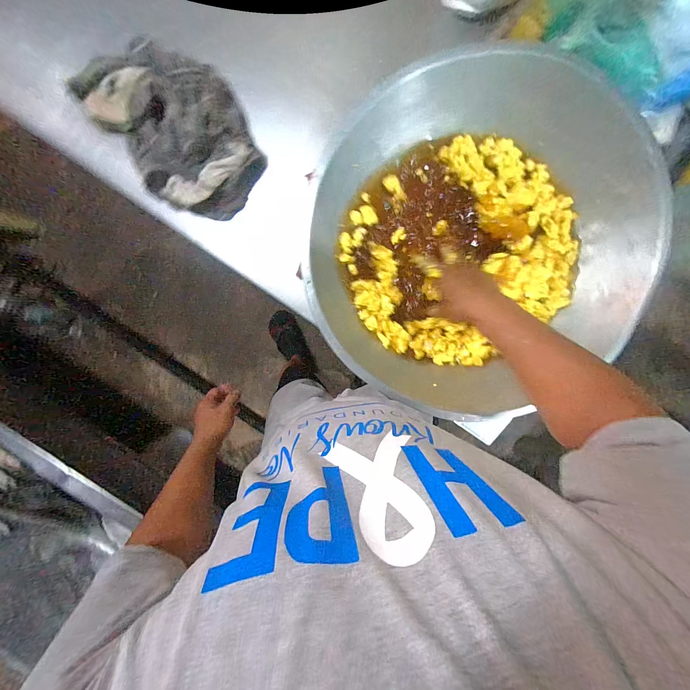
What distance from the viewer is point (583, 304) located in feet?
1.508

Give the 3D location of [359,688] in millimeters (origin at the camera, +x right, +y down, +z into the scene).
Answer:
(7, 151, 132)

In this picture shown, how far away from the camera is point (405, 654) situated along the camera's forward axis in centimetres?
14.2

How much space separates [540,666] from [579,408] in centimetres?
27.2

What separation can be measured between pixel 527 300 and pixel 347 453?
0.384 meters

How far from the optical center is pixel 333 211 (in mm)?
432

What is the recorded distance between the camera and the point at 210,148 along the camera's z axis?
469 millimetres

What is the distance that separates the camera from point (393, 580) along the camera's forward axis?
175mm

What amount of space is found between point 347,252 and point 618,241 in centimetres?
39.1

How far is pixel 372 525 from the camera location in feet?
0.715

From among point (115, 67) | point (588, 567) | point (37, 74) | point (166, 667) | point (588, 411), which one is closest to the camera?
point (166, 667)

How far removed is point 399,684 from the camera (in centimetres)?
13.3

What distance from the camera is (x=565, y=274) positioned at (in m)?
0.476

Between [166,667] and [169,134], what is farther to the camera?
[169,134]

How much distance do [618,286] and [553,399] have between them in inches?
8.71

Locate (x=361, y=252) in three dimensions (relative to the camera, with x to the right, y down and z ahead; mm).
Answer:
(26, -147, 474)

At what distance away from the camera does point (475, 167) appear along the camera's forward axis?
0.455 meters

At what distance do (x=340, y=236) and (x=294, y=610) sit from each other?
425 millimetres

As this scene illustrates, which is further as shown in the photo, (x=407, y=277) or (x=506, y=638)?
(x=407, y=277)

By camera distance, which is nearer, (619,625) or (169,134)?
(619,625)

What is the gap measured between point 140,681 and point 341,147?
494 millimetres

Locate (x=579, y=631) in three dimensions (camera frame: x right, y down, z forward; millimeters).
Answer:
(111, 136, 141)

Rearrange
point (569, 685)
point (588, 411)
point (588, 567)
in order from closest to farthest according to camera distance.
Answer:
point (569, 685), point (588, 567), point (588, 411)
